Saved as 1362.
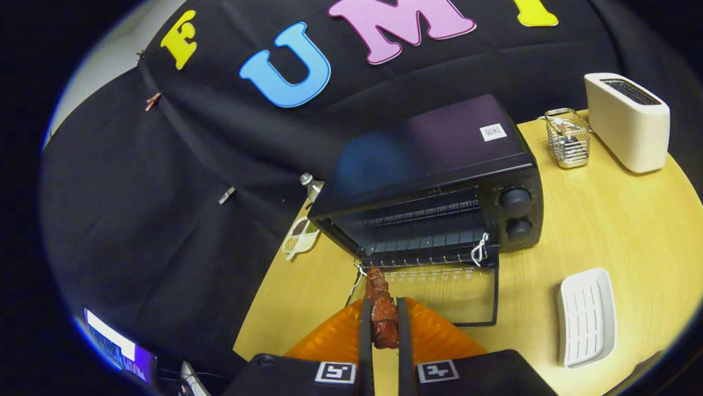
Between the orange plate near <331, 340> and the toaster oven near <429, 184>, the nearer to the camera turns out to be the orange plate.
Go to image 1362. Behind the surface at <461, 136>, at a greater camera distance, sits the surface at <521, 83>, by 7.8 inches.
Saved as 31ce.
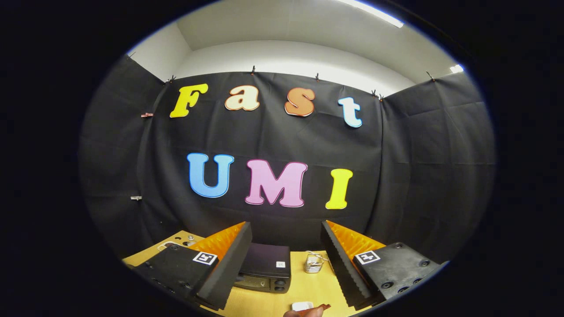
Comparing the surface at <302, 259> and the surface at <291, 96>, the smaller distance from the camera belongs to the surface at <302, 259>.
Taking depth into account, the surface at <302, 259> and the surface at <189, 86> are 62.2 inches apart.
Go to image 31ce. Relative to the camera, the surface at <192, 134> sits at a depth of 30.8 inches.
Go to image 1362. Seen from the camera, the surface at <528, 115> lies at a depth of 21.6 inches.
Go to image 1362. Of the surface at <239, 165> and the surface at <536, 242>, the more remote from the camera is the surface at <239, 165>.
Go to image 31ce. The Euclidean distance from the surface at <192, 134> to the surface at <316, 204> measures 37.0 inches.
